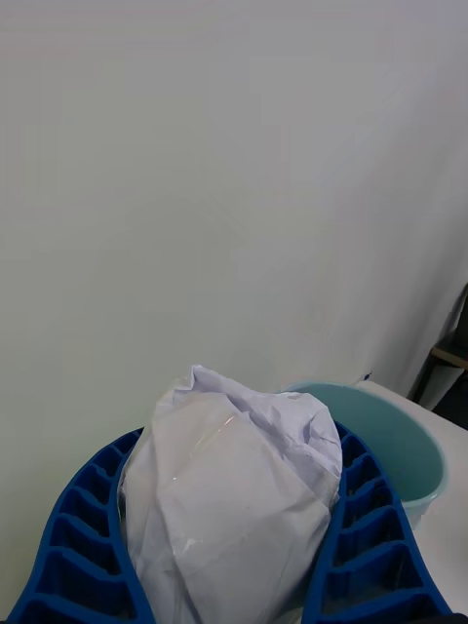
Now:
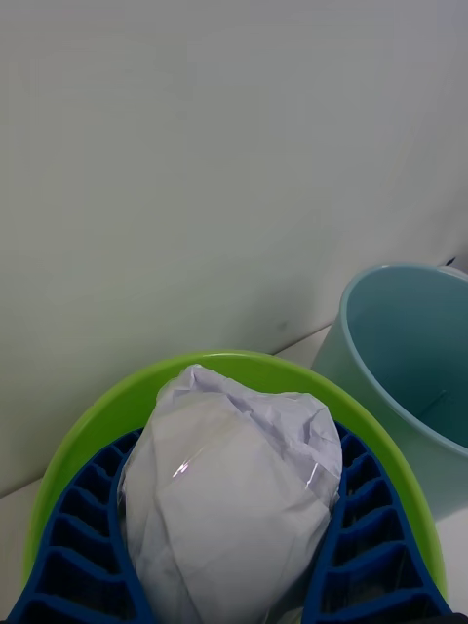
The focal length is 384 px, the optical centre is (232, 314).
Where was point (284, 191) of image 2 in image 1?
[223, 342]
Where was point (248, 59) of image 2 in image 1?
[193, 273]
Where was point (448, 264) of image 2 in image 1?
[365, 378]
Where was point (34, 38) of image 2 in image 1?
[79, 284]
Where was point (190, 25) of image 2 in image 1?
[160, 263]
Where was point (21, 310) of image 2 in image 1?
[42, 448]
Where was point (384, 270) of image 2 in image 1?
[299, 390]
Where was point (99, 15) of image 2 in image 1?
[113, 268]
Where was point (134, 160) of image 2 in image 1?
[126, 337]
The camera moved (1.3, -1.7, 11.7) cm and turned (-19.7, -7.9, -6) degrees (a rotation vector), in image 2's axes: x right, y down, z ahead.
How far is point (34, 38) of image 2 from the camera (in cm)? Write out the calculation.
Same point in image 1: (79, 284)
Lens distortion: small
Without the rotation = (79, 284) rotated by (19.7, 7.9, 6) degrees = (138, 132)
Disparity in x = 138 − 34 = 104 px
Pixels from centre = 138 − 232 = -94 px
Depth = (focal length × move right − pixels from centre × move ahead) / disparity = (384 × 1.3 − (-94) × 11.7) / 104 = (499.2 − (-1099.8)) / 104 = 1599 / 104 = 15.4 cm
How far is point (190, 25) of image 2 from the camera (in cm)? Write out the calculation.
Same point in image 1: (160, 263)
Lens distortion: small
Without the rotation = (160, 263) rotated by (19.7, 7.9, 6) degrees = (223, 113)
Disparity in y = 113 − 25 = 88 px
Pixels from centre = 113 − 314 = -201 px
Depth = (focal length × move down − pixels from centre × move ahead) / disparity = (384 × (-1.7) − (-201) × 11.7) / 88 = (-652.8 − (-2351.7)) / 88 = 1698.9 / 88 = 19.3 cm
